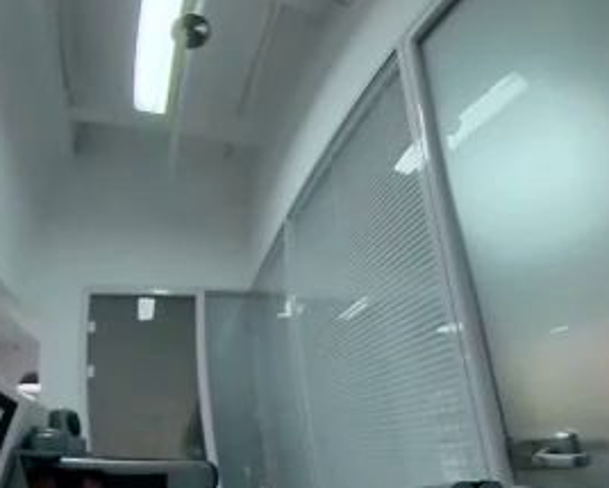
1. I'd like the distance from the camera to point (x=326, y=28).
The camera is 2.00 m from point (x=326, y=28).
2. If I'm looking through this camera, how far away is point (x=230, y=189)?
That's 3.31 m.
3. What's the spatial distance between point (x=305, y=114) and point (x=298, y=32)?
Roughly 0.72 m.
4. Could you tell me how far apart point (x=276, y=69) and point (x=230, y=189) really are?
Best guess: 1.12 m.
